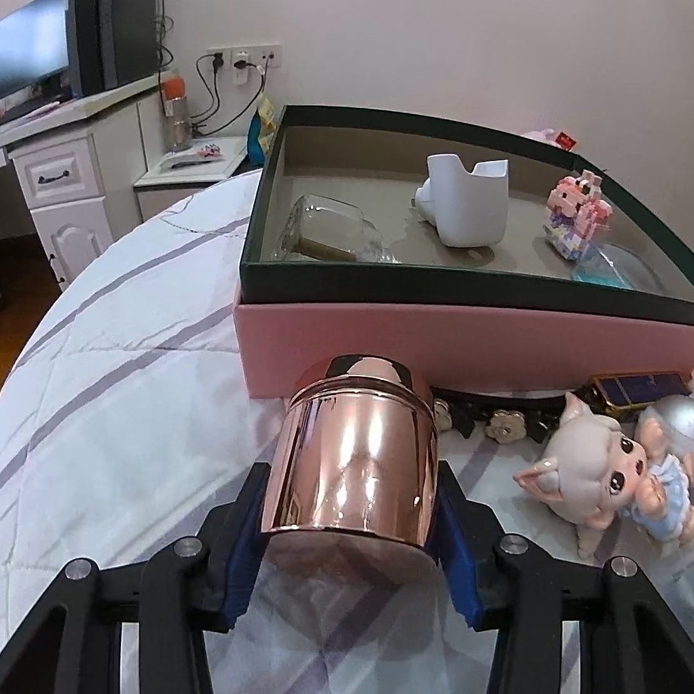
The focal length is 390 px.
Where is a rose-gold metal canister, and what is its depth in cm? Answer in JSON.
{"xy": [357, 456], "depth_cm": 8.5}
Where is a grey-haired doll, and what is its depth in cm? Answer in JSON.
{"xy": [607, 474], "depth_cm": 10.3}
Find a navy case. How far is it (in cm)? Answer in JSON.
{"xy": [636, 389], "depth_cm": 15.1}
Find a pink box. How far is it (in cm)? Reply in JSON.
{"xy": [481, 341], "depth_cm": 13.1}
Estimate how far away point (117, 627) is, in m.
0.059
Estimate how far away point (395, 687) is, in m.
0.081
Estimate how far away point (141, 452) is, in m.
0.121
